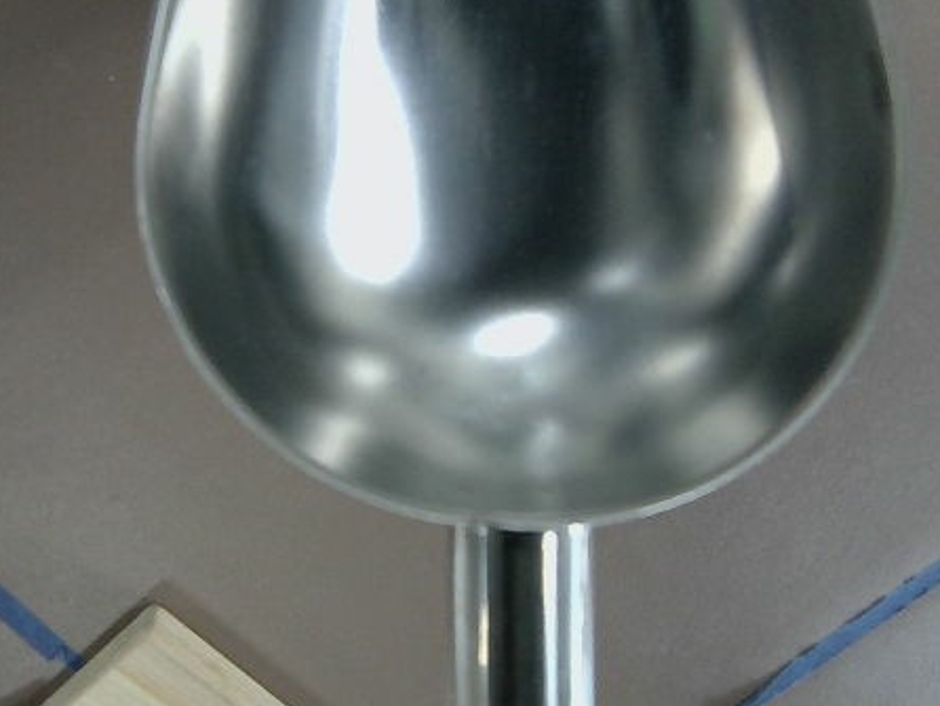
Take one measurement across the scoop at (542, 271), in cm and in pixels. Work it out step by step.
True span ≈ 10.5 cm
Edges: (154, 271), (882, 271)
Span in the image = 882 - 154 = 728 px
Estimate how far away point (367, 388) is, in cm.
12.4
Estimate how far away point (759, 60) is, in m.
0.129
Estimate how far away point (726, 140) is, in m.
0.126
